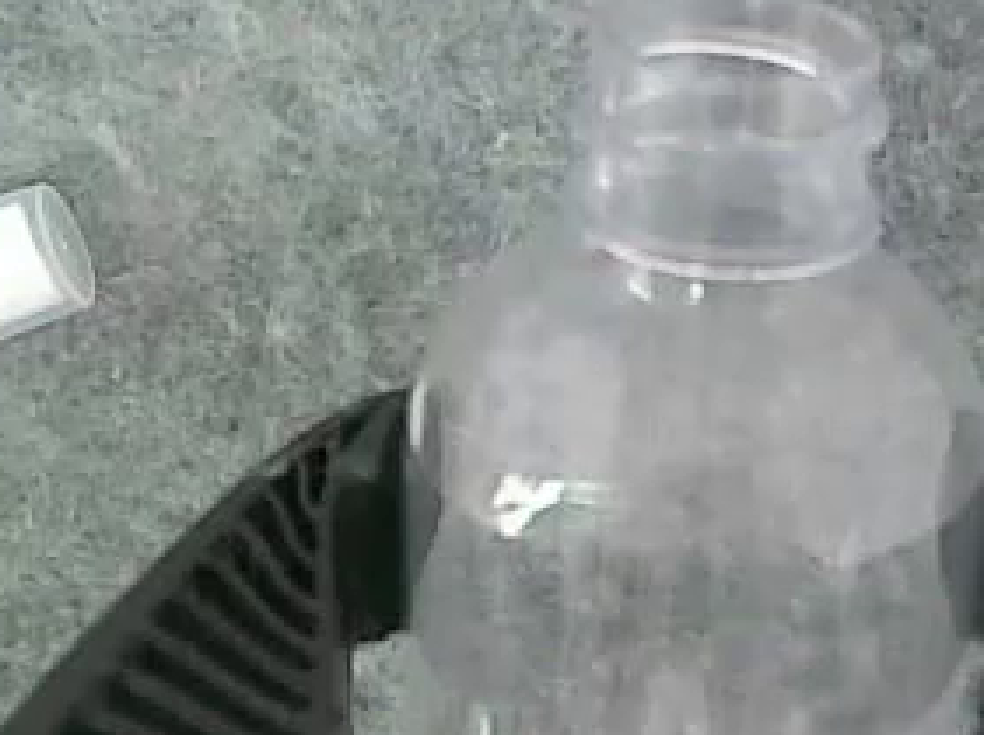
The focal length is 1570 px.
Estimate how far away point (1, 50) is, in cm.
22.0
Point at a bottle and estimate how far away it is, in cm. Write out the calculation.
Pixel: (702, 435)
Opposite edges: (411, 505), (981, 519)
Size in pixels = sqrt((981 - 411)^2 + (519 - 505)^2) = 570 px
Real size: about 4.4 cm
Depth = focal length * real size / size in pixels = 1570 * 4.4 / 570 = 12.1 cm
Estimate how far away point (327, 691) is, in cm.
10.0
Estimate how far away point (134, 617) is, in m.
0.101
